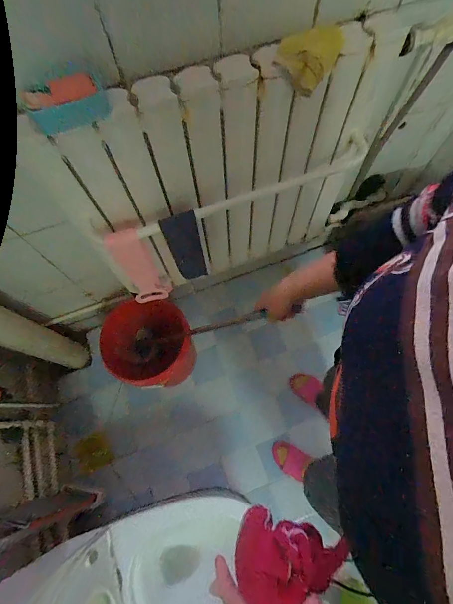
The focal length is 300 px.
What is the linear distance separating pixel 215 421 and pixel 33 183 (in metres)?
1.143

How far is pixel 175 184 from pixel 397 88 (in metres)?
0.624

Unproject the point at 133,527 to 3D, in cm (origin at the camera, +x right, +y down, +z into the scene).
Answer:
(-29.5, 71.3, 95.8)

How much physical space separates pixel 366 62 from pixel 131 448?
149.0 centimetres

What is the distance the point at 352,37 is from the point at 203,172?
39.7 centimetres

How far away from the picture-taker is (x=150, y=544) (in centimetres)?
96.1

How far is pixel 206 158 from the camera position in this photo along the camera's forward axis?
2.239ft

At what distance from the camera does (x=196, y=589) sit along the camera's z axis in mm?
970

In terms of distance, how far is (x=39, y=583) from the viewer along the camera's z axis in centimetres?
70.7

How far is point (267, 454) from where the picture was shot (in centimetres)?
130.1

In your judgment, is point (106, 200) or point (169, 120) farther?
point (106, 200)

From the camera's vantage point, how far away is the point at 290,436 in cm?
131.1

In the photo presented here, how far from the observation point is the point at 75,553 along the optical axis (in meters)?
0.814

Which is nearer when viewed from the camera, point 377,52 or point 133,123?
point 133,123

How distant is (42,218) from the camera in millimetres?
853

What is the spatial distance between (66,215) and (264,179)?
0.561 meters

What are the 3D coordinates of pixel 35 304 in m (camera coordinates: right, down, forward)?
(-0.726, 0.010, 1.154)

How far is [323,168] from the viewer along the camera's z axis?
0.902 m

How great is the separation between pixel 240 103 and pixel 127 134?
0.234m

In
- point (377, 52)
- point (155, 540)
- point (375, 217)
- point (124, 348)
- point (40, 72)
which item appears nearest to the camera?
point (40, 72)

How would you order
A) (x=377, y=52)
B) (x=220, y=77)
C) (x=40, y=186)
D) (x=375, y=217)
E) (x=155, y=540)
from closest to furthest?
1. (x=220, y=77)
2. (x=377, y=52)
3. (x=40, y=186)
4. (x=155, y=540)
5. (x=375, y=217)

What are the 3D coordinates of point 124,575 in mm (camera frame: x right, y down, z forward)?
(-290, 777, 859)

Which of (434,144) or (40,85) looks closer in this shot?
(40,85)
